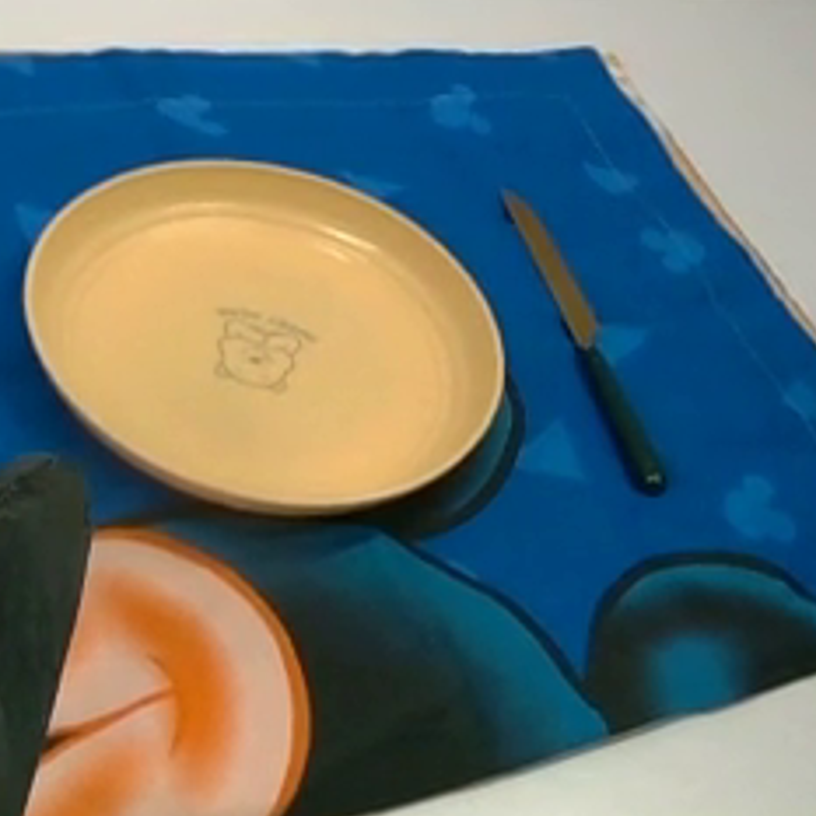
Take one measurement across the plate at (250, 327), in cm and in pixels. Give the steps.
Real span ≈ 19.6 cm
Edges: (33, 337), (499, 337)
Apparent span = 499 − 33 = 466 px
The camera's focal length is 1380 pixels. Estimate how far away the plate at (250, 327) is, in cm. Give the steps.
Distance = focal length × real span / apparent span = 1380 × 19.6 / 466 = 58.0 cm
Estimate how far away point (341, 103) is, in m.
0.725
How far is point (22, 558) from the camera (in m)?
0.131
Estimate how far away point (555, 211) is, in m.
0.719
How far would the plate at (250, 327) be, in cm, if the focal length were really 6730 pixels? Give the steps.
Distance = focal length × real span / apparent span = 6730 × 19.6 / 466 = 283.1 cm
